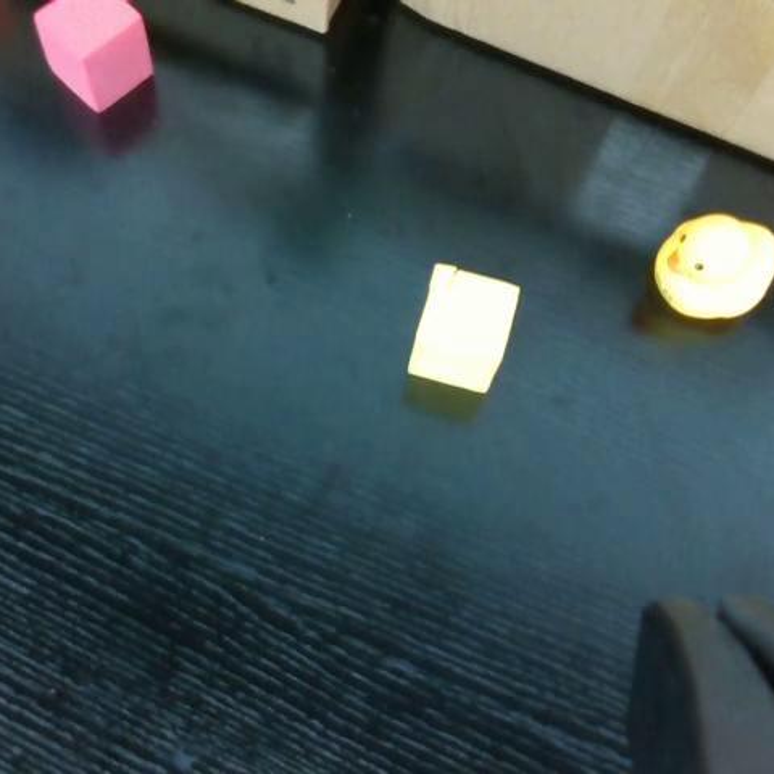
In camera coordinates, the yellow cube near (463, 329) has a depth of 15.3 inches.
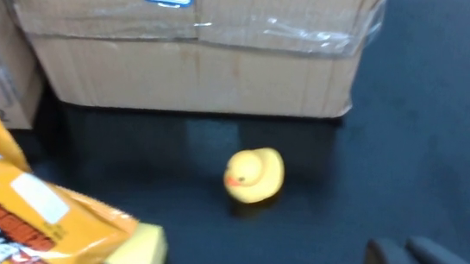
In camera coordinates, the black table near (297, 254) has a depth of 16.2 inches.
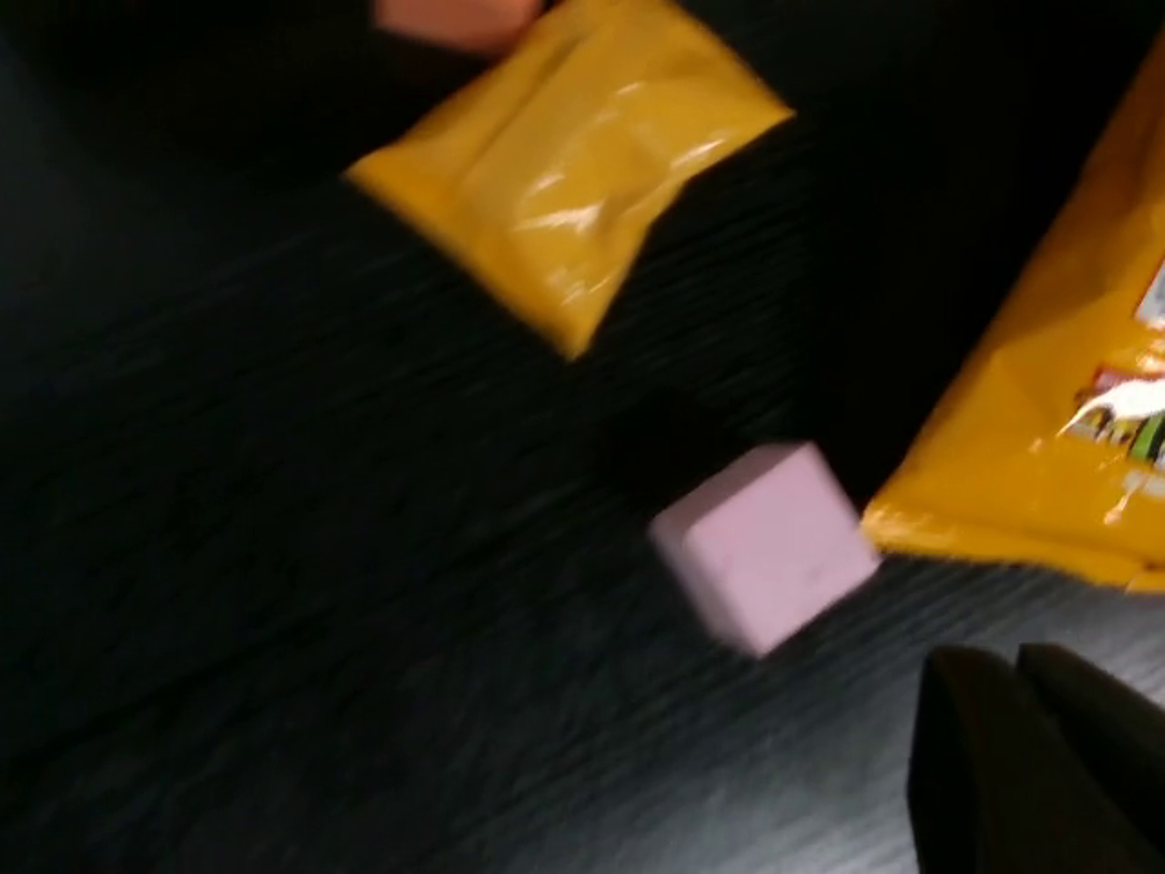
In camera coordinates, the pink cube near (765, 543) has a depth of 10.2 inches.
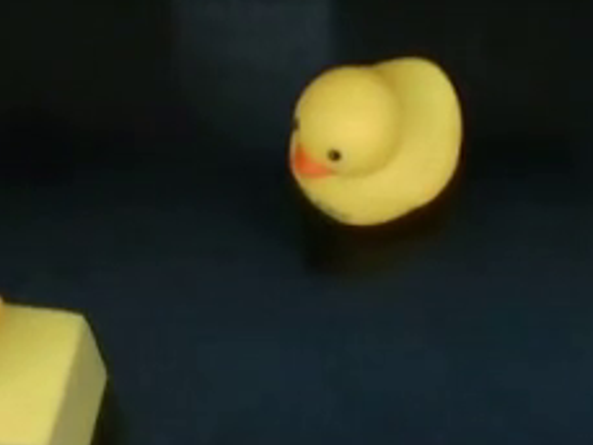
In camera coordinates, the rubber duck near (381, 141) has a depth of 16.4 inches.
